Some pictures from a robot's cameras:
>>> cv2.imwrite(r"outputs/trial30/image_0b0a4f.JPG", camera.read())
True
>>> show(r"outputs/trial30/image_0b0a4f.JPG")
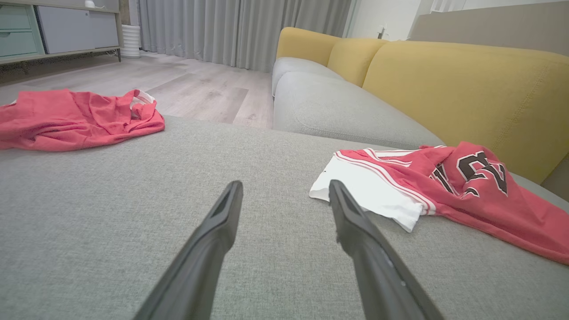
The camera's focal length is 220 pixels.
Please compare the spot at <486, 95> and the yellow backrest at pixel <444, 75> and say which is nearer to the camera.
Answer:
The spot at <486, 95>.
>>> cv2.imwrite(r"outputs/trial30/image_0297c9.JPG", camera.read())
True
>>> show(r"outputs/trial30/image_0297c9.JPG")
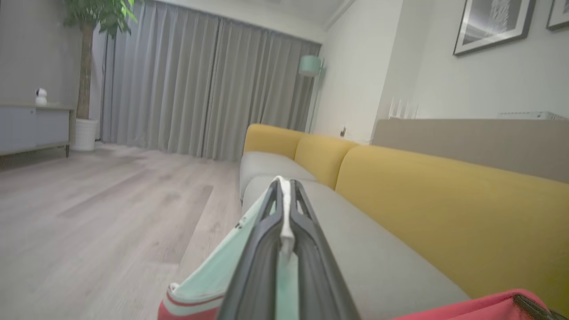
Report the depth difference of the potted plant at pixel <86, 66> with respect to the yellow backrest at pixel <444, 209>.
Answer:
Approx. 156.8 centimeters.
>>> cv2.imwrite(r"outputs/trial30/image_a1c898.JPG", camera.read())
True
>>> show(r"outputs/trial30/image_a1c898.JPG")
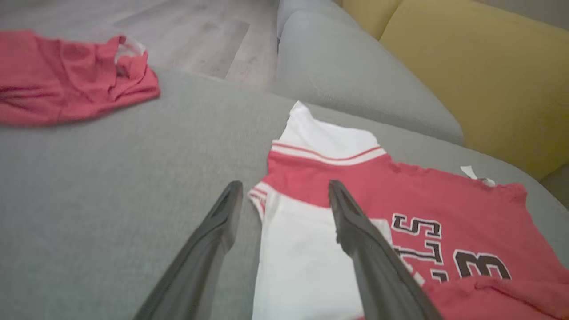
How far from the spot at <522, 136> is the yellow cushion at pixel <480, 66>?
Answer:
Approx. 28.2 centimeters.
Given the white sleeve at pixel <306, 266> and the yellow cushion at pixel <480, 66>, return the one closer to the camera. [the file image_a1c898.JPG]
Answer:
The white sleeve.
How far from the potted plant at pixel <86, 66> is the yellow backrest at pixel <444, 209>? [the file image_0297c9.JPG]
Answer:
Approx. 339.0 centimeters.
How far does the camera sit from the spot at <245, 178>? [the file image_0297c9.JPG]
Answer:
Approx. 157.5 centimeters.
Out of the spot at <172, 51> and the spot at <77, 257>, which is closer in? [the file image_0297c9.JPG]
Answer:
The spot at <77, 257>.
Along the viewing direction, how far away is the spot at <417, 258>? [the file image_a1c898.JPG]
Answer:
Approx. 21.1 centimeters.
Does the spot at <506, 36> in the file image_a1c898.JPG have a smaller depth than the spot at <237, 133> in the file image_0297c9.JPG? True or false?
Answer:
True.
